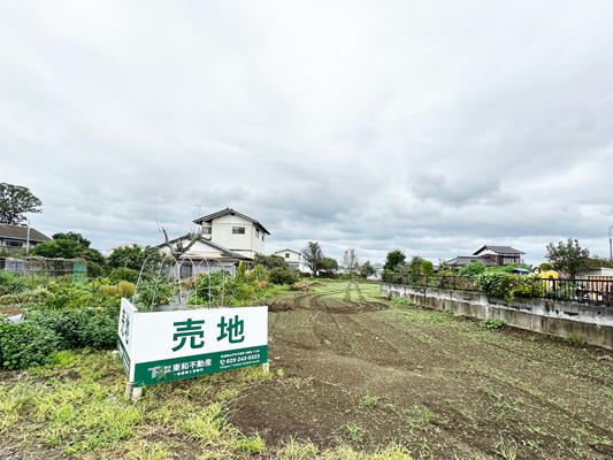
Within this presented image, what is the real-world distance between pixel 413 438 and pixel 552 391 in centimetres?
242

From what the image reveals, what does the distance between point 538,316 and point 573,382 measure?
10.8 feet

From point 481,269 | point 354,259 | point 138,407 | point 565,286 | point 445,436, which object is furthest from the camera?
point 354,259

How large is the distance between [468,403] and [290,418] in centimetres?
199

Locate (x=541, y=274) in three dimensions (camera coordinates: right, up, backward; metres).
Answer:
(6.67, -1.28, -8.29)

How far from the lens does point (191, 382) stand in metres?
3.87

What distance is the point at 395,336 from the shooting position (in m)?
6.71

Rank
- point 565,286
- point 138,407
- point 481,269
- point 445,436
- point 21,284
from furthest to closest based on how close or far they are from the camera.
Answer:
point 481,269 > point 21,284 > point 565,286 > point 138,407 > point 445,436

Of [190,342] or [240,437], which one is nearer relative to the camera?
[240,437]

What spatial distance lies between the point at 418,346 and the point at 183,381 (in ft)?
14.0

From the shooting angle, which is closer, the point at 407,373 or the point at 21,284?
the point at 407,373

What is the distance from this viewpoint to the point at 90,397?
3429 millimetres

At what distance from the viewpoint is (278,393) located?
3.52m

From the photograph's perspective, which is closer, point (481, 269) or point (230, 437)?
point (230, 437)

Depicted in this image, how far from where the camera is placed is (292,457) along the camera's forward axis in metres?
2.37

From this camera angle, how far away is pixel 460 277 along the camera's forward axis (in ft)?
33.8

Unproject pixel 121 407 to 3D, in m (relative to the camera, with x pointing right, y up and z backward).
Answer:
(-1.86, -1.80, -3.10)

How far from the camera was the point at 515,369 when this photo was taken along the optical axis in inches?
177

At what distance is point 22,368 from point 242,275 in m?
6.62

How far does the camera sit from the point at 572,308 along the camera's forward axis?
609 centimetres

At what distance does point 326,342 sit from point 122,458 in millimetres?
4260

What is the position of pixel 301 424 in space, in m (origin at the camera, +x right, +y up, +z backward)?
(-0.04, -1.86, -2.85)

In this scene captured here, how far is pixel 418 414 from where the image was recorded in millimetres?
3006
